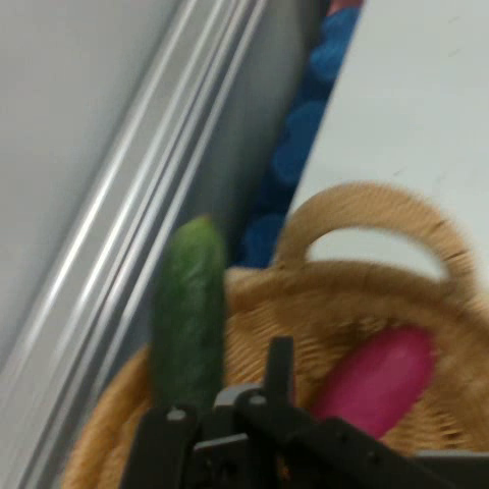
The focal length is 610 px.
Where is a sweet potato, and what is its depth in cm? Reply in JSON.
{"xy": [379, 379], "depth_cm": 32.6}
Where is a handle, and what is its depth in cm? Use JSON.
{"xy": [379, 208], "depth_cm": 29.4}
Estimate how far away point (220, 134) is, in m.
0.64
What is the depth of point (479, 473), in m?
0.11
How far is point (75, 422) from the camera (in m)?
0.49
